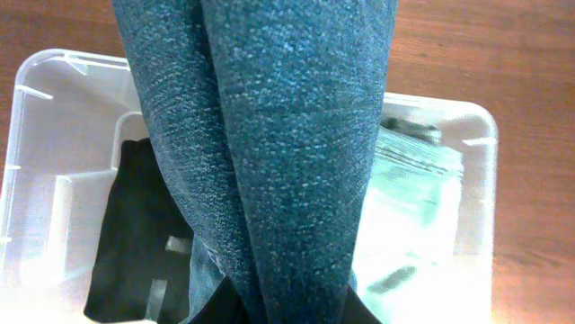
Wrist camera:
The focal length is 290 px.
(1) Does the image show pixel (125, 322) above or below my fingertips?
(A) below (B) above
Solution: A
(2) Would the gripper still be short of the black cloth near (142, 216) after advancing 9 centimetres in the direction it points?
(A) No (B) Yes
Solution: B
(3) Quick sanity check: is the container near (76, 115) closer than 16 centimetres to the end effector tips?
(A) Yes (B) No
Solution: B
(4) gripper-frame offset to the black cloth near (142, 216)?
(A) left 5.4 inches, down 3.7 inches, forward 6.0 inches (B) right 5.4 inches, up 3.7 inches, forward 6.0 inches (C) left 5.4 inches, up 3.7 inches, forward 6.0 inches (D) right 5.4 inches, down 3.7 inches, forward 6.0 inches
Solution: A
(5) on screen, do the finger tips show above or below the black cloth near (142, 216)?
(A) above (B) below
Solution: B
